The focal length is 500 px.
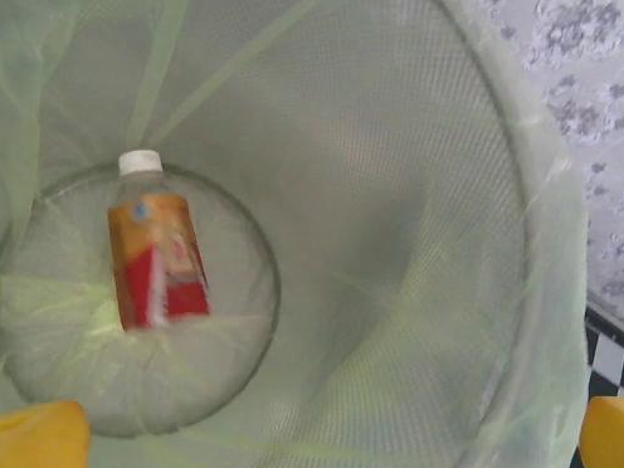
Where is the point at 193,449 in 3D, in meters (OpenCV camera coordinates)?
(-0.071, 0.129, 0.293)

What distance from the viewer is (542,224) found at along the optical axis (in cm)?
17.6

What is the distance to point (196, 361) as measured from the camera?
15.64 inches

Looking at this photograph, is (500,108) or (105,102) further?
(105,102)

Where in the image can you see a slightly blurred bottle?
[156, 261]

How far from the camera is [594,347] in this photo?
49.8cm

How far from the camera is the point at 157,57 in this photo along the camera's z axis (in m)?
0.28

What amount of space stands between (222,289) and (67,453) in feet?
1.09

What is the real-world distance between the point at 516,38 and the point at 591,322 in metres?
0.32

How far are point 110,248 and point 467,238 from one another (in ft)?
0.96

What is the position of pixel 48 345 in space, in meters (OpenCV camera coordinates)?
(-0.194, 0.082, 0.365)

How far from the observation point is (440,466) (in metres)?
0.15

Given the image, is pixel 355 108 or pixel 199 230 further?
pixel 199 230

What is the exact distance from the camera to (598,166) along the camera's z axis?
417 mm

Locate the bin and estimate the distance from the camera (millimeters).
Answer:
[508,317], 174 millimeters

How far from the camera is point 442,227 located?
235 millimetres

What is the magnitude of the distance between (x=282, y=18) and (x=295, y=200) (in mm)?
139

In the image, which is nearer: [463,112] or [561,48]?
[463,112]

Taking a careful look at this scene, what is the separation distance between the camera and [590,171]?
425 millimetres
